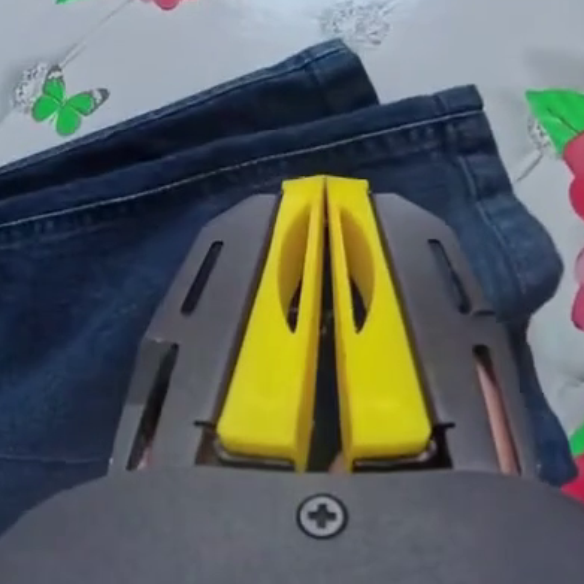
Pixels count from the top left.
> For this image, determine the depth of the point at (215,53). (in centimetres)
20.2cm
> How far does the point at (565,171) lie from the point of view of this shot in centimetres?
18.8cm
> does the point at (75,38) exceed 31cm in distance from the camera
No
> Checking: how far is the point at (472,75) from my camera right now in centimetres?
19.0cm
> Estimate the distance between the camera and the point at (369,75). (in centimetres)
19.5cm
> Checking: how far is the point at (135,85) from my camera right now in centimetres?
20.7cm
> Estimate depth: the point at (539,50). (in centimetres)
18.5cm
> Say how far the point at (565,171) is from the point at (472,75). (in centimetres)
7.3cm
